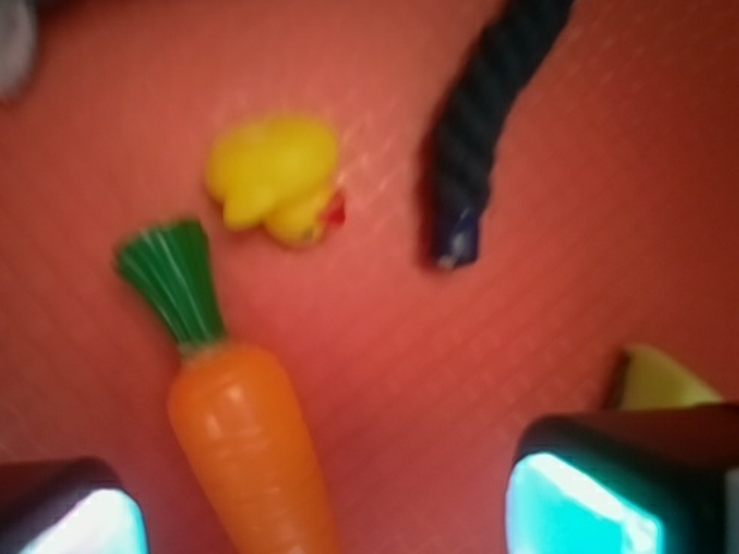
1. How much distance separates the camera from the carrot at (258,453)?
I'd say 11.0 cm.
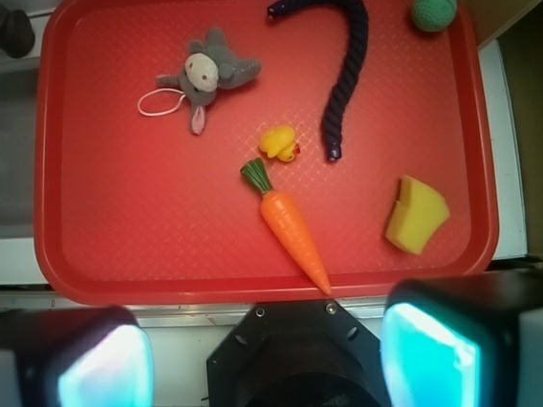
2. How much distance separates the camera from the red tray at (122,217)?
I'd say 27.6 cm.
